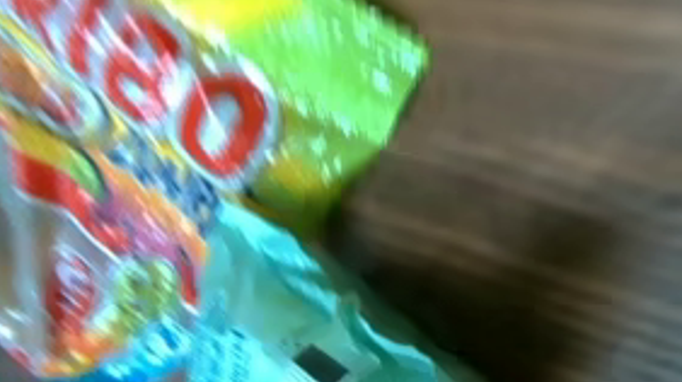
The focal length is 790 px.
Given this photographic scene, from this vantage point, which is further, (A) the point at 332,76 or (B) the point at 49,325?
(B) the point at 49,325

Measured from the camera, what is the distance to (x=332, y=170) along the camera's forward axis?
0.159m

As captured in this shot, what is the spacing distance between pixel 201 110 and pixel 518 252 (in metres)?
0.070

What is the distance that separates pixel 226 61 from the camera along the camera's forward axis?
0.158 m

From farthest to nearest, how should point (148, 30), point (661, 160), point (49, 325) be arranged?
point (49, 325) > point (148, 30) > point (661, 160)

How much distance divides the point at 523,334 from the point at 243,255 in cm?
5.7

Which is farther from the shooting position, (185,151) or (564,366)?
(185,151)

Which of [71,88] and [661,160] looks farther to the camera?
[71,88]

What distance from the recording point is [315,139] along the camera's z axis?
0.157 m

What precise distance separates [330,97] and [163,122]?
39 mm

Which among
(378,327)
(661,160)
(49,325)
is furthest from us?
(49,325)

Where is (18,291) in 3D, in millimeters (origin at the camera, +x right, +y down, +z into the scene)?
(-80, 25, 210)

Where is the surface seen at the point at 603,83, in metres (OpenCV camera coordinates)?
(0.041, -0.017, 0.119)

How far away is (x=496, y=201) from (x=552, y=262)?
0.049 feet

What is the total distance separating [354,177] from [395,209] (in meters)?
0.011

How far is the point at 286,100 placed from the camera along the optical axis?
15.6 centimetres

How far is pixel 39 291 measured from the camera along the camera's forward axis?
0.206m

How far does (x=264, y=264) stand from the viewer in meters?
0.155

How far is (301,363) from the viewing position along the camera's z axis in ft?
0.450

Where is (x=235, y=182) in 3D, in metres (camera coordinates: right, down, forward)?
(-0.021, -0.002, 0.166)

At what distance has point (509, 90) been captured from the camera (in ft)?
0.433

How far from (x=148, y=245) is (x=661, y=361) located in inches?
4.56

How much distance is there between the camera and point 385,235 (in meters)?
0.166
